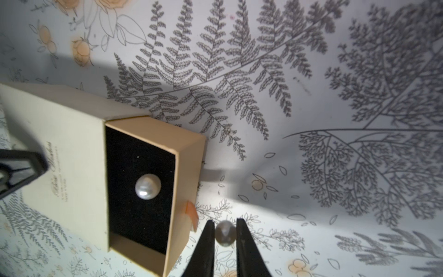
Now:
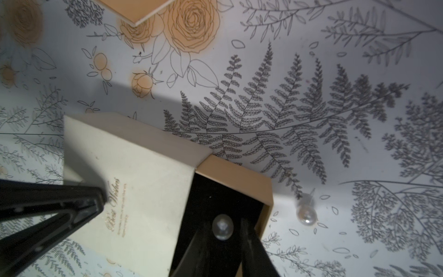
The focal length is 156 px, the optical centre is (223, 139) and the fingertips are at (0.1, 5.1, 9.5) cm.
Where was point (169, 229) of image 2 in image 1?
[98, 189]
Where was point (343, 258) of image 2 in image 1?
[299, 226]
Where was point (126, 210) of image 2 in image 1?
[63, 174]
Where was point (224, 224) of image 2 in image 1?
[148, 183]
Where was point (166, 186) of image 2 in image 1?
[85, 143]
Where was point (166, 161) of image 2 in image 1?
[78, 116]
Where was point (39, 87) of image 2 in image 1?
[6, 71]
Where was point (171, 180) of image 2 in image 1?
[88, 136]
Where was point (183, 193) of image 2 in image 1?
[100, 149]
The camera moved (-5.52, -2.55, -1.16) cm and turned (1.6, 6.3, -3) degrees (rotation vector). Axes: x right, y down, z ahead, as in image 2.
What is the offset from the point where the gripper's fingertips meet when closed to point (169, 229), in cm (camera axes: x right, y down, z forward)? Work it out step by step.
In image 1: (98, 189)
Lens distortion: small
Without the rotation = (98, 189) rotated by (-1.6, -6.3, 3) degrees = (63, 192)
Disparity in x = 63 - 169 = -106 px
Pixels from centre = 63 - 223 = -160 px
Depth = (focal length * move right - pixels from centre * move ahead) / disparity = (156 * (-5.52) - (-160) * (-1.16)) / (-106) = (-861.12 - 185.6) / (-106) = -1046.72 / (-106) = 9.9 cm
Right of the camera ~ -3.4 cm
Down from the camera ~ 5.3 cm
Offset = (right, down, depth) - fingertips = (-3.4, 5.3, 9.9) - (0.1, 5.1, 9.5) = (-3.5, 0.2, 0.4) cm
Between the fingers? maybe
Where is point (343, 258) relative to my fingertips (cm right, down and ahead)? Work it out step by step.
In image 1: (299, 226)
Lens distortion: small
Without the rotation = (299, 226) rotated by (-1.6, -6.3, 3) degrees = (275, 231)
Disparity in x = 275 - 343 = -68 px
Pixels from centre = 275 - 223 = 52 px
Depth = (focal length * move right - pixels from centre * move ahead) / disparity = (156 * (-5.52) - 52 * (-1.16)) / (-68) = (-861.12 - (-60.32)) / (-68) = -800.8 / (-68) = 11.8 cm
Right of the camera ~ 9.1 cm
Down from the camera ~ 8.5 cm
Offset = (right, down, depth) - fingertips = (9.1, 8.5, 11.8) - (0.1, 5.1, 9.5) = (9.0, 3.4, 2.3) cm
Between the fingers? no
